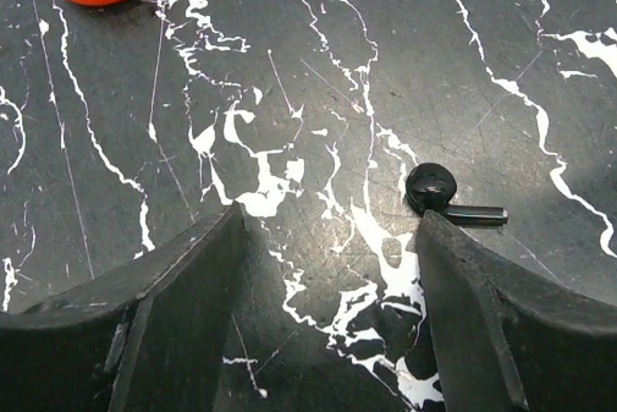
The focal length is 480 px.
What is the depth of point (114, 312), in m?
0.07
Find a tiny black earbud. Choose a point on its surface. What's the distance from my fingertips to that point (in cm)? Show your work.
Where the fingertips would meet: at (327, 222), depth ≈ 14.9 cm
Tiny black earbud: at (430, 185), depth ≈ 14.6 cm
Ahead = object depth − fingertip depth = 14.6 − 14.9 = -0.3 cm
Right of the fingertips ≈ 3.2 cm
Down from the fingertips ≈ -1.1 cm
Total distance = √(ahead² + right² + down²) = √((-0.3)² + 3.2² + (-1.1)²) = 3.4 cm
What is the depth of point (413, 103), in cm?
16.3
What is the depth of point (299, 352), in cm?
14.6
